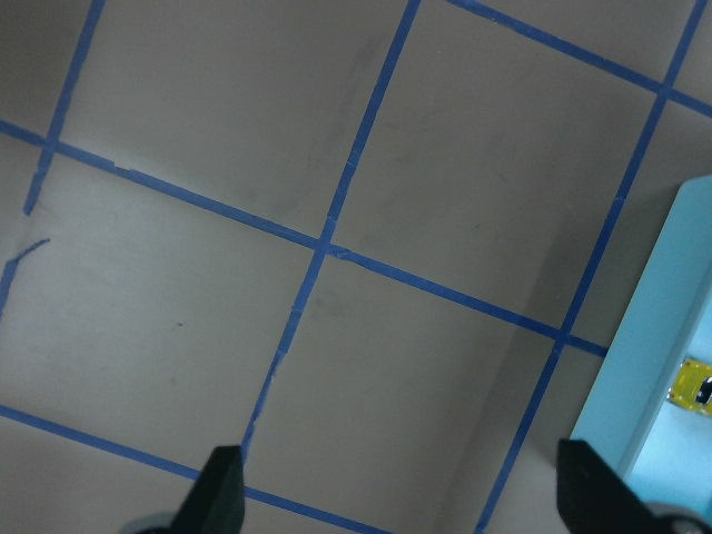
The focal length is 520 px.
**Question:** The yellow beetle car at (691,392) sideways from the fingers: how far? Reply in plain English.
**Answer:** The side offset from the fingertips to the yellow beetle car at (691,392) works out to 0.291 meters right.

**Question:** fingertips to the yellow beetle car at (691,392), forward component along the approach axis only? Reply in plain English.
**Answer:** Looking down the gripper's axis, the fingertips are behind the yellow beetle car at (691,392) by 0.302 meters.

